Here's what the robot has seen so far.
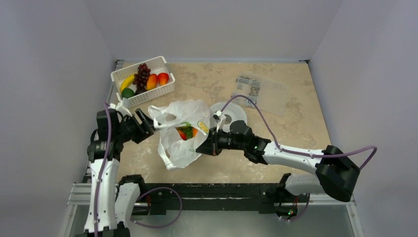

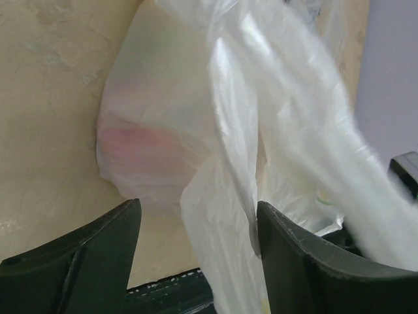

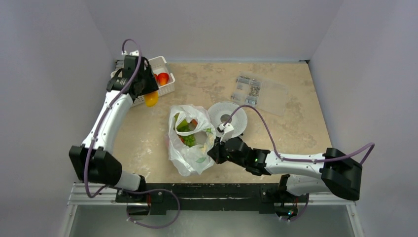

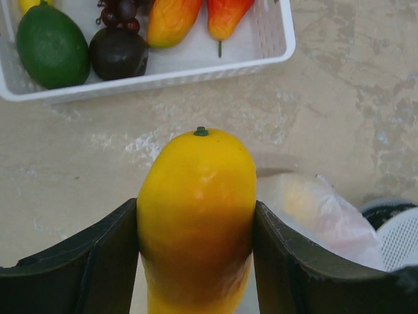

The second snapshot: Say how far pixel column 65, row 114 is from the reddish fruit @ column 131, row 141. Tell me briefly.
It comes to 7.2 cm.
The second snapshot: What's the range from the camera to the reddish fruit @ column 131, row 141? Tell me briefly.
Roughly 27.4 cm.
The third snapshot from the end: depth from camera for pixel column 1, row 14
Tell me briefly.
About 23.5 cm.
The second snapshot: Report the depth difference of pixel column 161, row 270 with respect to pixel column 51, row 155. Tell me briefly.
It's 11.5 cm farther away.
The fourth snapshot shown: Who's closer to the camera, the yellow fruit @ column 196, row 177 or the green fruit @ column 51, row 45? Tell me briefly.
It's the yellow fruit.
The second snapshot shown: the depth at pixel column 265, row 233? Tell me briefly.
The camera is 12.4 cm from pixel column 265, row 233.
